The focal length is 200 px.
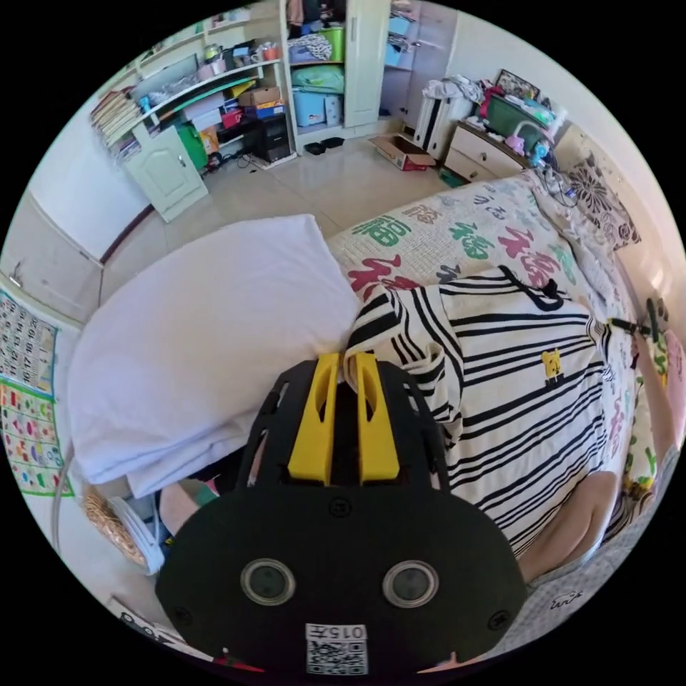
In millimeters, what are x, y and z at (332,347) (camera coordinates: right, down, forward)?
(-10, -2, 151)

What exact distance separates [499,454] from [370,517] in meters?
0.297

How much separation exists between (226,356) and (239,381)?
19 millimetres

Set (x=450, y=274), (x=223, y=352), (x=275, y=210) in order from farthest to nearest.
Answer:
(x=275, y=210)
(x=450, y=274)
(x=223, y=352)

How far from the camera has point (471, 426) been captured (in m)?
0.231

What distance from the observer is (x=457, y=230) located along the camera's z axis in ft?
1.079

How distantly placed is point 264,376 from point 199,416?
5.3 centimetres

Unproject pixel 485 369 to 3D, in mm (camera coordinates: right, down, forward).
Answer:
(203, 29, 250)

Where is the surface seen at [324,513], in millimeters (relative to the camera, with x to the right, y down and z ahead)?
(-6, 45, 44)

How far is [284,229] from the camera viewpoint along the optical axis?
0.564 feet

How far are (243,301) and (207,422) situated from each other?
0.089 meters

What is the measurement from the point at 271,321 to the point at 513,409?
0.344 meters

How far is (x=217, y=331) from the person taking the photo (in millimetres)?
124

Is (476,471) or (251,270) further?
(476,471)

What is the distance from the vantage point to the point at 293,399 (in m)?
0.087

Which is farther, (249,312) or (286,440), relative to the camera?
(249,312)

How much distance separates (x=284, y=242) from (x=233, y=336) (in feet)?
0.332

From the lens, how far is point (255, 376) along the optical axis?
12.5 cm

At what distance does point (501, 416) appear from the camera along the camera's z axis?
0.762 ft

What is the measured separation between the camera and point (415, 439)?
7.0cm

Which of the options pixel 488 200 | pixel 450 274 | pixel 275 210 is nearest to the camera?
pixel 450 274

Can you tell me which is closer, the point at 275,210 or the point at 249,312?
the point at 249,312

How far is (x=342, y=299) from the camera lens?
168 millimetres
